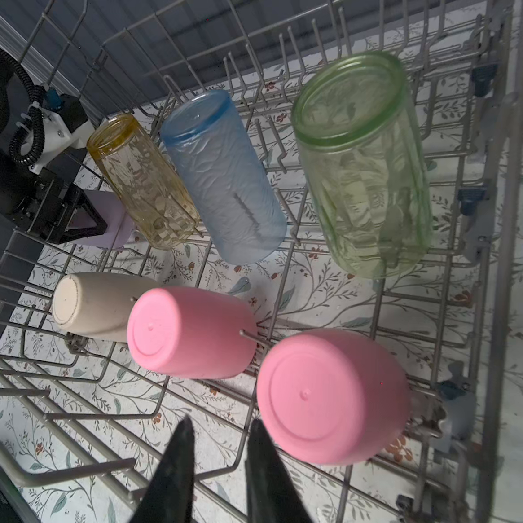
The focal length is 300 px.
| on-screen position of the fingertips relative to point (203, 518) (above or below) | above |
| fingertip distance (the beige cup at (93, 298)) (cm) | 23.5 |
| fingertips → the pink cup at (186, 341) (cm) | 11.9 |
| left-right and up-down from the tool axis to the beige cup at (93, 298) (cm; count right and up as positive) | [-12.7, -7.1] |
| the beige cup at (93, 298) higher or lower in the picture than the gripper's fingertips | higher |
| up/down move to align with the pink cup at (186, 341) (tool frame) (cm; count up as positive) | -5.2 |
